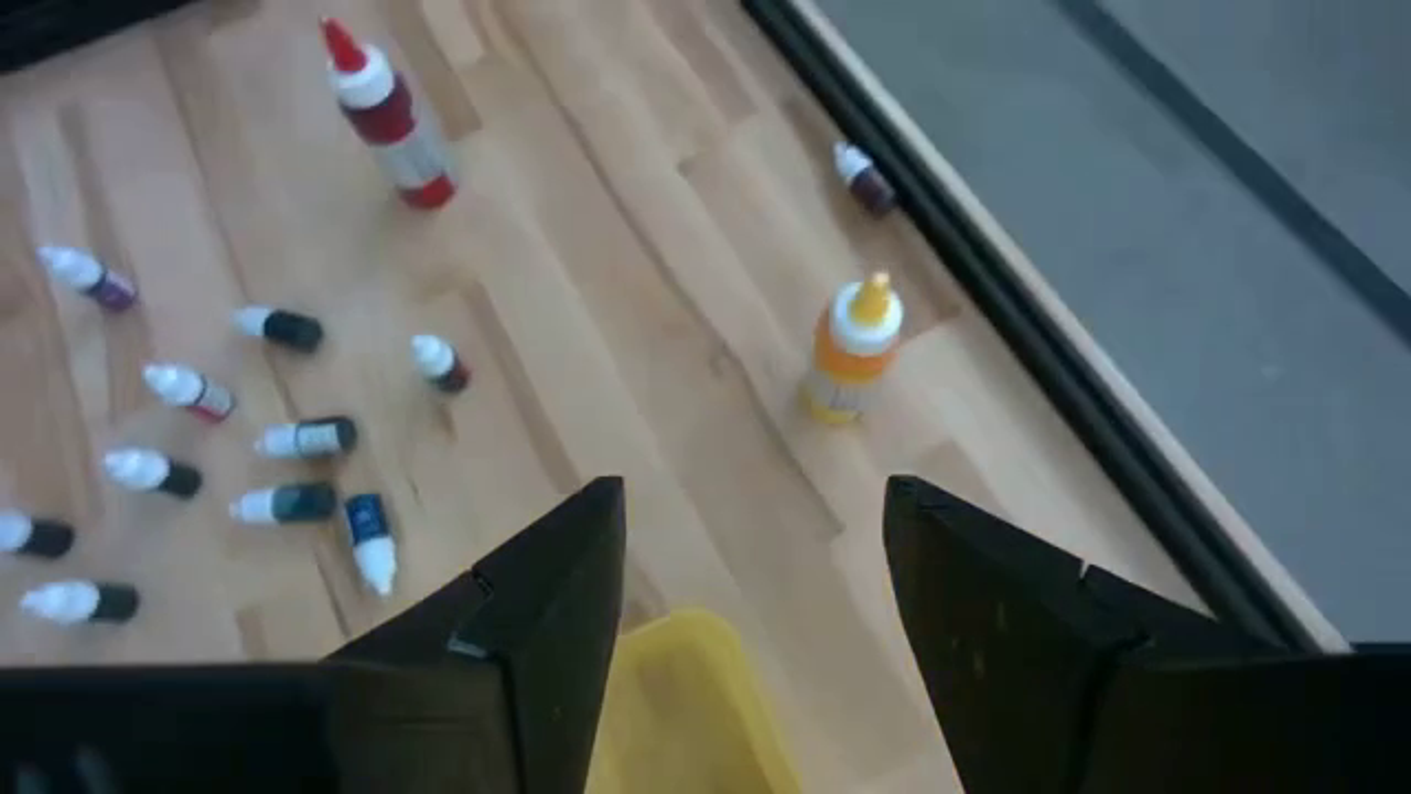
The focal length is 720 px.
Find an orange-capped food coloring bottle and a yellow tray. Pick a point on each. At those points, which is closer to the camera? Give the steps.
Orange-capped food coloring bottle: at (860, 323), depth ≈ 27.9 cm
Yellow tray: at (688, 735), depth ≈ 31.7 cm
Compare the depths: 27.9 < 31.7
Closer: orange-capped food coloring bottle
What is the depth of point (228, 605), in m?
0.344
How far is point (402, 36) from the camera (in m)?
0.470
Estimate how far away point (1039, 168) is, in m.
1.435
